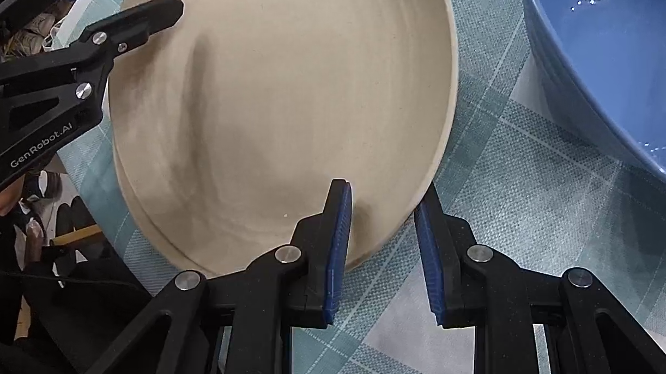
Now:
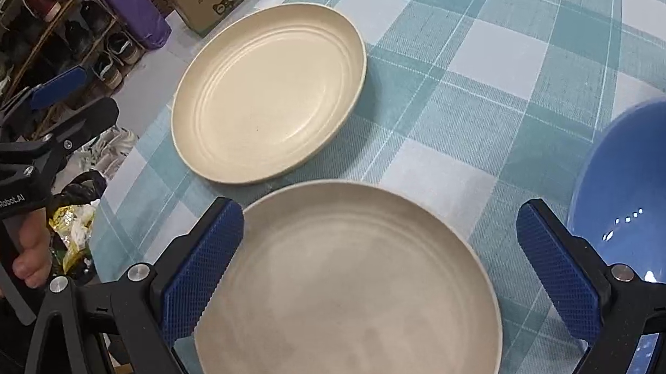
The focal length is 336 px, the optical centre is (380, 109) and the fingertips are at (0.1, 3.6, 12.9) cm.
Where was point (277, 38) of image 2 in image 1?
out of view
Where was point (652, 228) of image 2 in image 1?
[625, 13]
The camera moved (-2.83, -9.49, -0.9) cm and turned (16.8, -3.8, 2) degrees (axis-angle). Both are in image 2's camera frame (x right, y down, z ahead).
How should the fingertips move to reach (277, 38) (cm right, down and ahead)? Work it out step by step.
Match in image 1: out of view, so can't triangulate
Estimated depth ≈ 33.2 cm
Right of the camera ≈ -10.7 cm
Down from the camera ≈ -7.4 cm
From the fingertips = (right, down, depth) - fingertips = (-10.7, -7.4, 33.2) - (0.1, 3.6, 12.9) = (-10.8, -11.0, 20.3) cm
Between the fingers? no
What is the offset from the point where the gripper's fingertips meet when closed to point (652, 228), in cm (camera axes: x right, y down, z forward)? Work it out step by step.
Match in image 1: (625, 13)
Lens distortion: too large to triangulate
Estimated depth ≈ 16.4 cm
Right of the camera ≈ 18.9 cm
Down from the camera ≈ 8.3 cm
From the fingertips = (right, down, depth) - fingertips = (18.9, 8.3, 16.4) - (0.1, 3.6, 12.9) = (18.8, 4.7, 3.5) cm
Between the fingers? no
